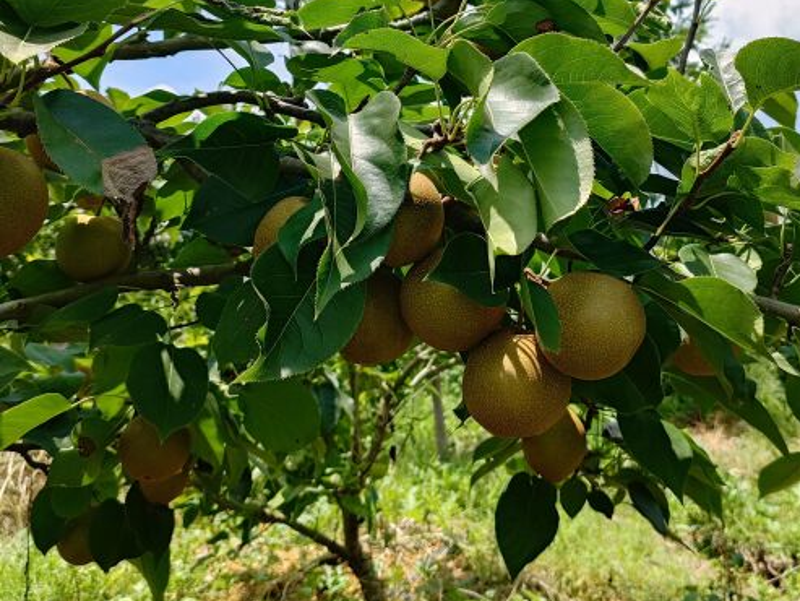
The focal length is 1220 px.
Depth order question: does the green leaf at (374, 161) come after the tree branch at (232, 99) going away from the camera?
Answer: no
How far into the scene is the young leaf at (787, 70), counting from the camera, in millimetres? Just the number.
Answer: 826
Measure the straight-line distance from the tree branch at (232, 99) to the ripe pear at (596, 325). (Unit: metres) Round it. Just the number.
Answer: 0.38
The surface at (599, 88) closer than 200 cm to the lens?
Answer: yes
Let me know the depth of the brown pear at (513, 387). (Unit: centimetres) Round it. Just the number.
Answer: 86
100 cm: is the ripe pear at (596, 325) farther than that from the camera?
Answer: no
